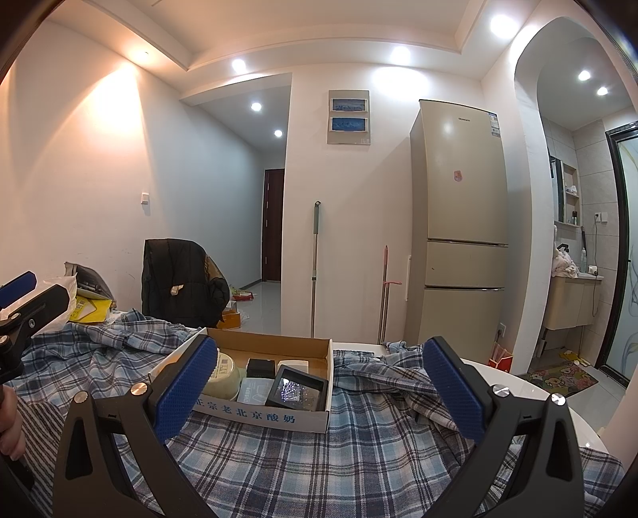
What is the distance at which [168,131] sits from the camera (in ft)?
5.994

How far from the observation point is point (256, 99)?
2213 mm

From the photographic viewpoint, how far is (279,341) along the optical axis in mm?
412

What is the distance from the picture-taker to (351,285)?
1.741m

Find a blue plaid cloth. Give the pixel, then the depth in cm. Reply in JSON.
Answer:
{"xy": [359, 446], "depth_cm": 21.2}

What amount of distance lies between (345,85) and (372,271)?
4.960ft

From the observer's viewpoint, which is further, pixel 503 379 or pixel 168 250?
pixel 168 250

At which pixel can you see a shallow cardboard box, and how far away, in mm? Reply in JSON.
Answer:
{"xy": [279, 416], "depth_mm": 234}

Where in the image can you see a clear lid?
(297,389)

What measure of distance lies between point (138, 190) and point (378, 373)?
2235 millimetres

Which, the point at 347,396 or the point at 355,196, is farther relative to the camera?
the point at 355,196

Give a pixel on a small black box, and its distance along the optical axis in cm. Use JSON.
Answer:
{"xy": [261, 367], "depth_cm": 32.8}

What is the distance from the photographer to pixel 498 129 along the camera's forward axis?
98.4 cm

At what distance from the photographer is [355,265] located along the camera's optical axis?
67.88 inches

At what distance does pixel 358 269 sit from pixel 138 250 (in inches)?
72.83

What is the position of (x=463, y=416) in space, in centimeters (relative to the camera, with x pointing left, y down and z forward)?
(-5.3, 5.4, 6.4)

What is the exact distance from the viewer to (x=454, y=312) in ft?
3.882

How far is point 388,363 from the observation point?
37.8 centimetres

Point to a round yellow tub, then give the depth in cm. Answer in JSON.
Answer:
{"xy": [223, 379], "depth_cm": 25.1}

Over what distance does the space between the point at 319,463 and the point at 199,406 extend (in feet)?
0.517

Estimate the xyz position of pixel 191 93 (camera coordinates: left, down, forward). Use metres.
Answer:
(1.298, -1.780, 1.799)

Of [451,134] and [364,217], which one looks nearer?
[451,134]
